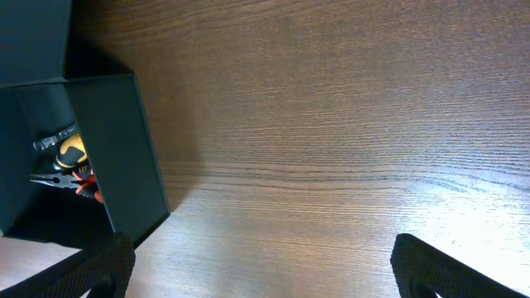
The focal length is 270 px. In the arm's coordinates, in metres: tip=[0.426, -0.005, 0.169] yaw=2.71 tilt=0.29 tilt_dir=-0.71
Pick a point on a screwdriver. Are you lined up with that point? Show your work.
Screwdriver: at (72, 156)
Where the gripper would land: (314, 123)
Error right in the image ~ -0.285 m
Error up in the image ~ -0.056 m
Image right, in the arm's axes = (cos(yaw), sin(yaw)) = (cos(2.71), sin(2.71)) = (-0.908, 0.418)
Image up, in the arm's axes = (-sin(yaw), cos(yaw)) = (-0.418, -0.908)
Move = error right * image right + error up * image up = -0.285 * (-0.908, 0.418) + (-0.056) * (-0.418, -0.908) = (0.282, -0.068) m
New position = tip + move = (0.426, -0.005) + (0.282, -0.068) = (0.708, -0.073) m
Length of the move = sqrt(0.282**2 + (-0.068)**2) = 0.290 m
Lined up (within 0.02 m)? 0.290 >= 0.02, so no
